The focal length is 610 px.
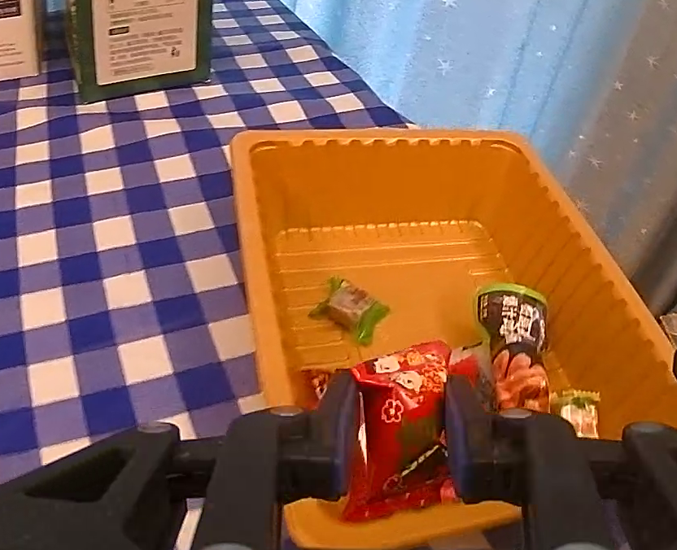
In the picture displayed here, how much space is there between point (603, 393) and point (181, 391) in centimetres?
23.7

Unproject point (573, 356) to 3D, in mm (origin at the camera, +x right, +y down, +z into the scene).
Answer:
(142, 51, 349)

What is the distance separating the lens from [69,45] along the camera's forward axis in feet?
1.710

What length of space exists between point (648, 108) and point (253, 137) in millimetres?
959

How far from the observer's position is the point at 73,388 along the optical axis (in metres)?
0.307

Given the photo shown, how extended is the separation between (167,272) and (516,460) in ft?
1.032

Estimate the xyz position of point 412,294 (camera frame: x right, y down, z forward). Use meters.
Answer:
(0.048, 0.013, 0.390)

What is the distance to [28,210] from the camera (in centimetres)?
39.3

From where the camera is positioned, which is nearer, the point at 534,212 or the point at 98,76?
the point at 534,212

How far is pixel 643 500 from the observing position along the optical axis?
0.078 meters

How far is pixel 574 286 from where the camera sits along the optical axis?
0.353m

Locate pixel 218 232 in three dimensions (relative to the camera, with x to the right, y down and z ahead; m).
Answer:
(-0.082, -0.028, 0.407)

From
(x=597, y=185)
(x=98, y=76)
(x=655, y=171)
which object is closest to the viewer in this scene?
(x=98, y=76)

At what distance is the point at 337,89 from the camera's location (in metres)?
0.551

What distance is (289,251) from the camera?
40.0cm

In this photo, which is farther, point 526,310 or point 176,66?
point 176,66

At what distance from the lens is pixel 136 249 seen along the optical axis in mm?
386

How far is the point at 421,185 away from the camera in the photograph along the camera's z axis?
42.0 centimetres

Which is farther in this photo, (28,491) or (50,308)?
(50,308)

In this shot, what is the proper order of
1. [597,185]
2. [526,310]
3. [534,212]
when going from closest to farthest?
1. [526,310]
2. [534,212]
3. [597,185]

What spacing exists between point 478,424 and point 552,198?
303 mm

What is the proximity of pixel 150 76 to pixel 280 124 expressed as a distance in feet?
0.426

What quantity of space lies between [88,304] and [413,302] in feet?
0.667
